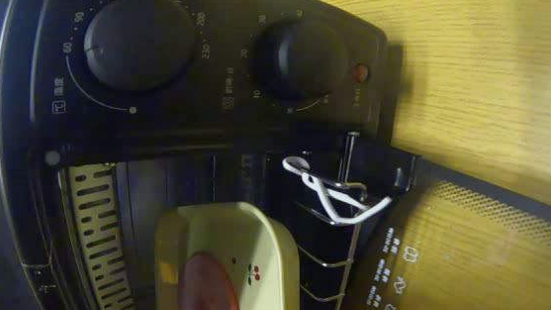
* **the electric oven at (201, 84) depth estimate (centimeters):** 11.1
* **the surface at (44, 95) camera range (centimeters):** 8.0
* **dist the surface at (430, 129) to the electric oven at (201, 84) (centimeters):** 11.7
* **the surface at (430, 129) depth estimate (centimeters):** 15.3
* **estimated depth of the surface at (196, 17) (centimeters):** 10.4
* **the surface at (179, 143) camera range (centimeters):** 11.2
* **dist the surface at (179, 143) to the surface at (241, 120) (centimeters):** 2.7
